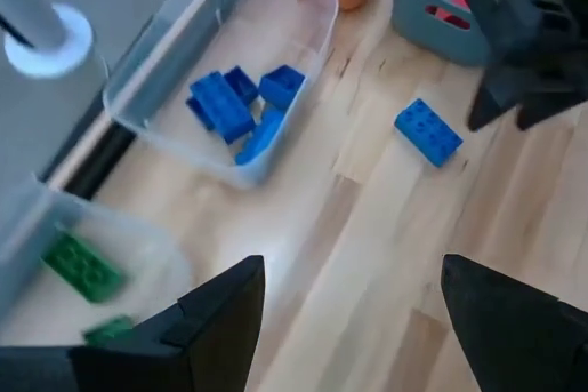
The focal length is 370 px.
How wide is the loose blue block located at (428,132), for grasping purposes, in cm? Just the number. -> 3.8
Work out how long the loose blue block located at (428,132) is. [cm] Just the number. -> 6.8
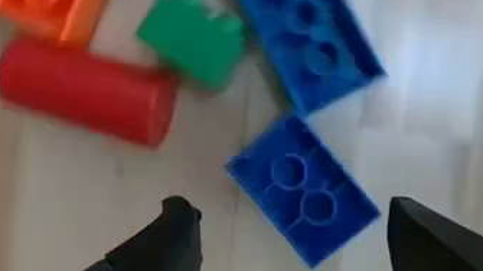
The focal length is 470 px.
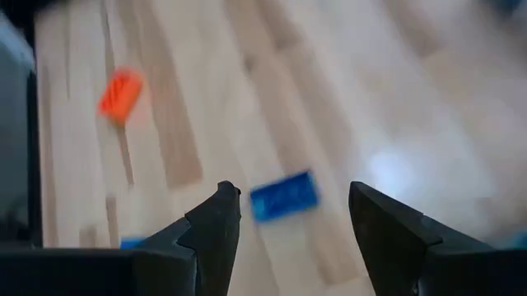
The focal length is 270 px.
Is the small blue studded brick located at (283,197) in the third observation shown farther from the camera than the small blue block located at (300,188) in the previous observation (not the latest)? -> yes
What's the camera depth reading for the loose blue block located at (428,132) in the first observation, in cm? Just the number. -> 37.0
